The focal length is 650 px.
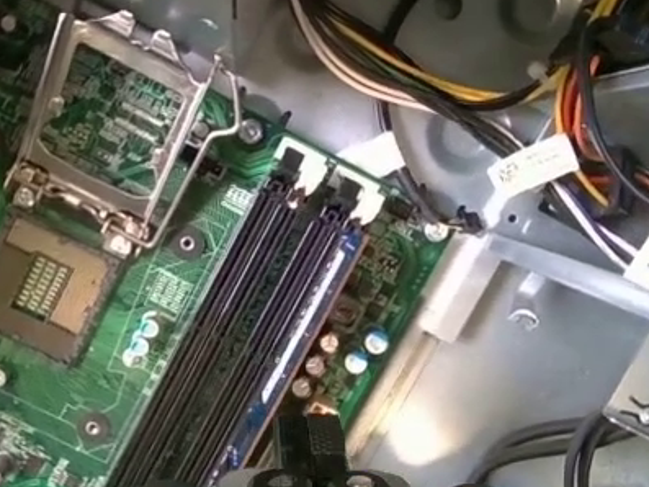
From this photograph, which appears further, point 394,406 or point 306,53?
point 394,406

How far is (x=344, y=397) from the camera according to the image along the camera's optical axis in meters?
0.233

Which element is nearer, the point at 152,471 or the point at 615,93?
the point at 615,93

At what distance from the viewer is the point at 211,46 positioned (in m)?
0.175

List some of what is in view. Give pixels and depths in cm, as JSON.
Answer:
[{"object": "ram", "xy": [306, 324], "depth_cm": 20.0}, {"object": "empty processor socket", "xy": [43, 286], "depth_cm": 21.3}]

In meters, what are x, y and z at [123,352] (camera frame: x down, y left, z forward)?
(0.038, 0.070, 0.220)

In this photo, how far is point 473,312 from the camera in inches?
9.90

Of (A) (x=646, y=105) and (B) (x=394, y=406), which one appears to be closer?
(A) (x=646, y=105)

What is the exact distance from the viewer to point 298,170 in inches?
7.90

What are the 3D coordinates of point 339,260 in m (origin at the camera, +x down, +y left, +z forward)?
(0.005, -0.004, 0.202)

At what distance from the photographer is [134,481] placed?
221mm

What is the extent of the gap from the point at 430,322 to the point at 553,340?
0.172ft

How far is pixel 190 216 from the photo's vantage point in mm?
216

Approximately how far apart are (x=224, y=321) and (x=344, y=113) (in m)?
0.083

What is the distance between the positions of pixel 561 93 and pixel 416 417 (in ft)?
0.429

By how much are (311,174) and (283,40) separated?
0.175 ft

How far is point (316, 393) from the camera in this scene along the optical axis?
226 mm

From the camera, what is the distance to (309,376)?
0.224m
